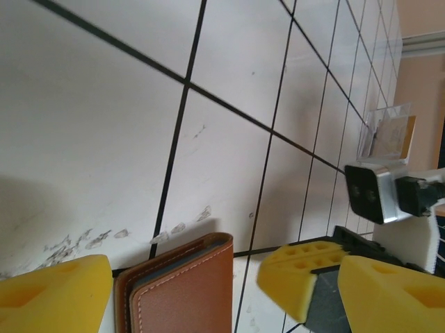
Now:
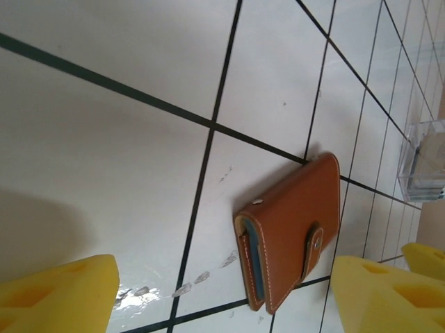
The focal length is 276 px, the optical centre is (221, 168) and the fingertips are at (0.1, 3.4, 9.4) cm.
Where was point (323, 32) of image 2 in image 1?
[288, 11]
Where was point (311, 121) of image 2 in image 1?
[277, 93]
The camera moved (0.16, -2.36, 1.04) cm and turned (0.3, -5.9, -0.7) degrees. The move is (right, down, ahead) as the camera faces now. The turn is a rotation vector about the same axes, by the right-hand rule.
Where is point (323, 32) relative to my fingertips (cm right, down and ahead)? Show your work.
Same point in image 1: (288, 11)
Lens distortion: small
With the camera's turn undone = (288, 11) rotated by (-0.3, 5.9, 0.7) degrees = (321, 9)
Shift in y = 9 - 32 = -23 px
Pixels from centre = 9 - 168 = -159 px
Depth = (focal length · move down - pixels from centre · move ahead) / shift = (276 · (-2.36) - (-159) · 1.04) / (-23) = (-651.36 - (-165.36)) / (-23) = -486 / (-23) = 21.1 cm
Right of the camera = (x - centre x) · depth / focal length = (323 - 221) · 21.1 / 276 = 7.8 cm
Down from the camera = (y - centre y) · depth / focal length = (32 - 168) · 21.1 / 276 = -10.4 cm
From the fingertips = (right, down, depth) - fingertips = (7.8, -10.4, 21.1) - (0.1, 3.4, 9.4) = (7.7, -13.8, 11.7) cm
Is that point where the fingertips would close? no
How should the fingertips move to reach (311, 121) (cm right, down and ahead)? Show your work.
Same point in image 1: (277, 93)
Lens distortion: small
With the camera's turn undone = (277, 93) rotated by (-0.3, 5.9, 0.7) degrees = (308, 93)
Shift in y = 93 - 121 = -28 px
Pixels from centre = 93 - 168 = -75 px
Depth = (focal length · move down - pixels from centre · move ahead) / shift = (276 · (-2.36) - (-75) · 1.04) / (-28) = (-651.36 - (-78)) / (-28) = -573.36 / (-28) = 20.5 cm
Right of the camera = (x - centre x) · depth / focal length = (311 - 221) · 20.5 / 276 = 6.7 cm
Down from the camera = (y - centre y) · depth / focal length = (121 - 168) · 20.5 / 276 = -3.5 cm
From the fingertips = (right, down, depth) - fingertips = (6.7, -3.5, 20.5) - (0.1, 3.4, 9.4) = (6.6, -6.9, 11.1) cm
Is that point where the fingertips would close? no
